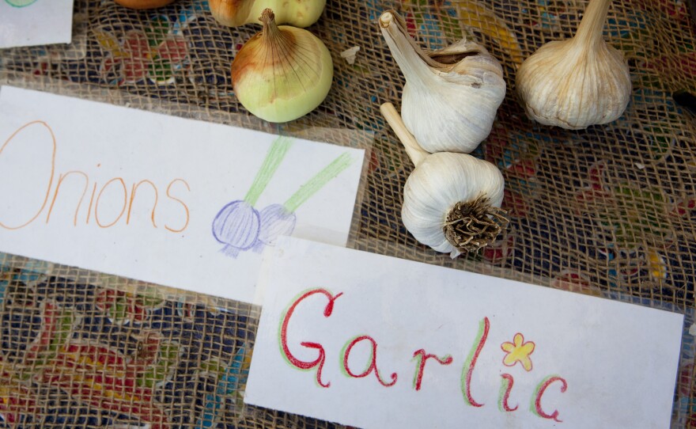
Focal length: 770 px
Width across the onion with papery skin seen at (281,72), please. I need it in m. 0.061 m.
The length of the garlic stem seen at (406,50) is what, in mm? 47 mm.
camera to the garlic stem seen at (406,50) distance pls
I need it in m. 0.430 m.
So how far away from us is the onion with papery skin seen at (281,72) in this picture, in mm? 462 mm.
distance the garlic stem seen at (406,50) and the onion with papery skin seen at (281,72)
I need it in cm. 8.0 cm.
